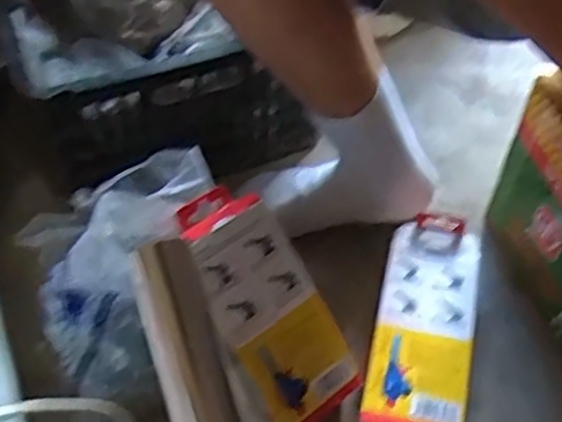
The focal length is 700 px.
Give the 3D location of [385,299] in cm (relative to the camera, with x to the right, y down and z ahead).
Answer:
(9.8, 8.2, 64.5)

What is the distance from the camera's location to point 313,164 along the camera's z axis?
76.0cm

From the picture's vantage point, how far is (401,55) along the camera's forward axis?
2.944ft

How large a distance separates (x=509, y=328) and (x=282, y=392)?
0.249m

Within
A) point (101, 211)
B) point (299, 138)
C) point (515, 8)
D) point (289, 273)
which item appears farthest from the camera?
point (299, 138)

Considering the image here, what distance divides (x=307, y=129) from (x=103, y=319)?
36.1 cm

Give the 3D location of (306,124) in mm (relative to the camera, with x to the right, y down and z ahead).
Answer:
(30, -101, 812)

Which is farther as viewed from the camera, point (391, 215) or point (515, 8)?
point (391, 215)

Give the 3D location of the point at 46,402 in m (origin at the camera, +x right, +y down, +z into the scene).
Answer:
(-0.110, 0.090, 0.331)

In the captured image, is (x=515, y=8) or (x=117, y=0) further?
(x=117, y=0)

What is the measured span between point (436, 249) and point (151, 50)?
349mm

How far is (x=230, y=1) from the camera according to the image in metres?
0.503

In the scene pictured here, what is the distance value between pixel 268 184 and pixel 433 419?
0.295 metres

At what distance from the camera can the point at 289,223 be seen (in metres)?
0.713

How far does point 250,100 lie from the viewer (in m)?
0.748

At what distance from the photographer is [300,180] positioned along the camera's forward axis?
0.732 m

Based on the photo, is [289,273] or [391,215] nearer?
[289,273]

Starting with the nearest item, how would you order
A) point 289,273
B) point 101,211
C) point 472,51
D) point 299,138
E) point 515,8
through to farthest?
point 515,8
point 101,211
point 289,273
point 299,138
point 472,51

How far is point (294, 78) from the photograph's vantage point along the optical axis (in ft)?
1.901

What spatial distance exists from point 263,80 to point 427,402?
1.195 ft

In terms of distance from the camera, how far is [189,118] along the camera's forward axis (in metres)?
0.717

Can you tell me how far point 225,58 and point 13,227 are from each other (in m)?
0.294

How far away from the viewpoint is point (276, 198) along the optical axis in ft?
2.349
